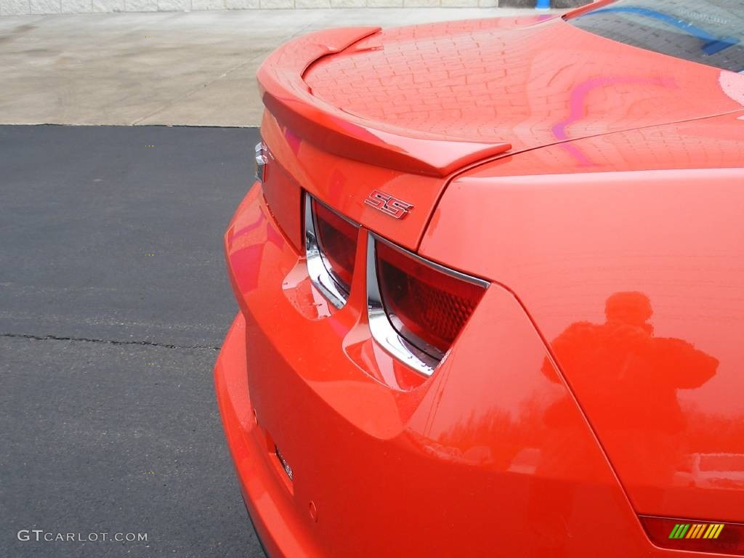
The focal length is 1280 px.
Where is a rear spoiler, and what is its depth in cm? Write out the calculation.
Location: (353, 127)
Edges: (261, 65), (456, 169)
Span in the image = √((456 - 261)² + (169 - 65)²) = 221 px
True span ≈ 42.1 cm
Depth = focal length × true span / span in the image = 1280 × 42.1 / 221 = 243.8 cm
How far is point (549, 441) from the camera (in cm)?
203.6
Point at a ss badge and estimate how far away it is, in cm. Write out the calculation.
Location: (389, 204)
Edges: (367, 196), (409, 211)
Span in the image = √((409 - 367)² + (211 - 196)²) = 45 px
True span ≈ 7.9 cm
Depth = focal length × true span / span in the image = 1280 × 7.9 / 45 = 224.7 cm
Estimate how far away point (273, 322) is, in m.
2.557
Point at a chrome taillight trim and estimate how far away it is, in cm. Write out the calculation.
Location: (394, 326)
Edges: (378, 237), (419, 372)
Span in the image = √((419 - 378)² + (372 - 237)²) = 141 px
True span ≈ 25.4 cm
Depth = focal length × true span / span in the image = 1280 × 25.4 / 141 = 230.6 cm
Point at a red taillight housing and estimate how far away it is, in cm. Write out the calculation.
Location: (423, 303)
Edges: (379, 240), (451, 344)
Span in the image = √((451 - 379)² + (344 - 240)²) = 126 px
True span ≈ 22.2 cm
Depth = focal length × true span / span in the image = 1280 × 22.2 / 126 = 225.5 cm
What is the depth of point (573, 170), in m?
2.155
